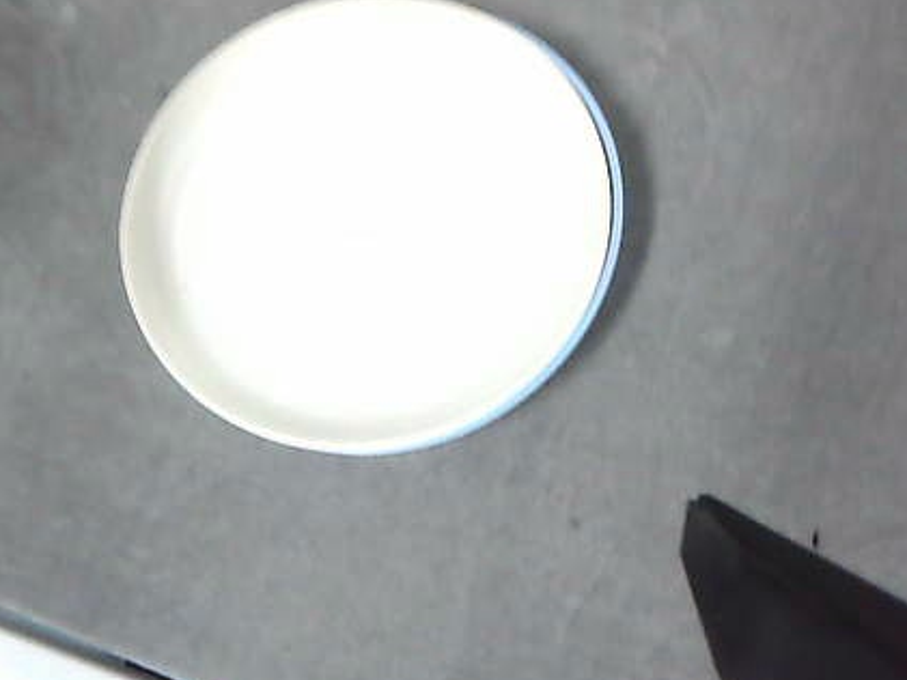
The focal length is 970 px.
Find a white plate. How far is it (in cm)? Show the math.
Pixel: (373, 214)
Edge pixels: (121, 223), (619, 223)
Apparent span = 619 - 121 = 498 px
Real span ≈ 21.6 cm
Depth = focal length * real span / apparent span = 970 * 21.6 / 498 = 42.1 cm
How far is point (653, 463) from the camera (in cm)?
36.8
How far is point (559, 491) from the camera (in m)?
0.38
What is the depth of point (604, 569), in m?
0.36
